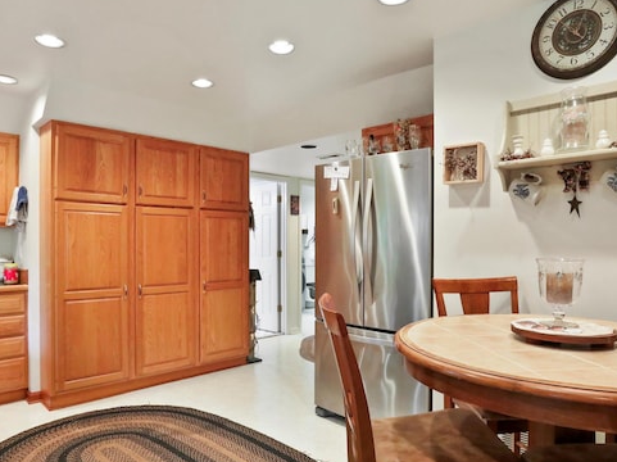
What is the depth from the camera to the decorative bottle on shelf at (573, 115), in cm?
200.6
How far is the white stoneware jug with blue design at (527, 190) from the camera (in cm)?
226.2
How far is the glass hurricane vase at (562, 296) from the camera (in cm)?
151.8
